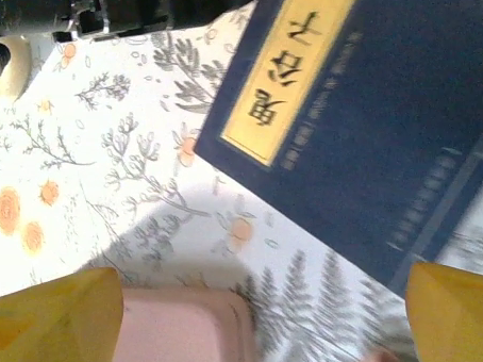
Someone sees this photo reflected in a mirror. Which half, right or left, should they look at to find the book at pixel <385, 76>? Left
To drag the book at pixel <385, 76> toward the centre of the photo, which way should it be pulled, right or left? Left
